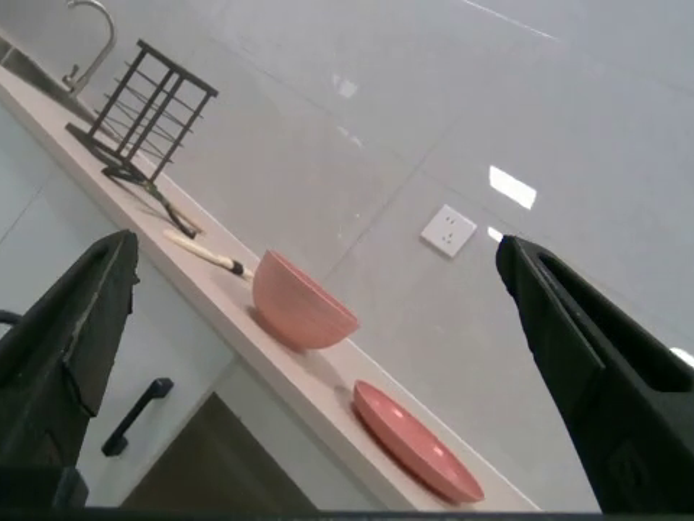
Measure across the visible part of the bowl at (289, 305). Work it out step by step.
Real span ~ 12.0 cm
Endpoints: (255, 277), (336, 344)
Span in the image = sqrt((336 - 255)**2 + (344 - 277)**2) = 105 px
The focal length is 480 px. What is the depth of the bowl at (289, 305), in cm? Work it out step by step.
Distance from the camera = focal length * real span / span in the image = 480 * 12.0 / 105 = 54.9 cm
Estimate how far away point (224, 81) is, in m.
1.325
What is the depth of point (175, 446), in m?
0.474
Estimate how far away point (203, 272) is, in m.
0.567
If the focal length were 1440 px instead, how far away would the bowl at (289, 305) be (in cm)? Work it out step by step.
Distance from the camera = focal length * real span / span in the image = 1440 * 12.0 / 105 = 164.6 cm
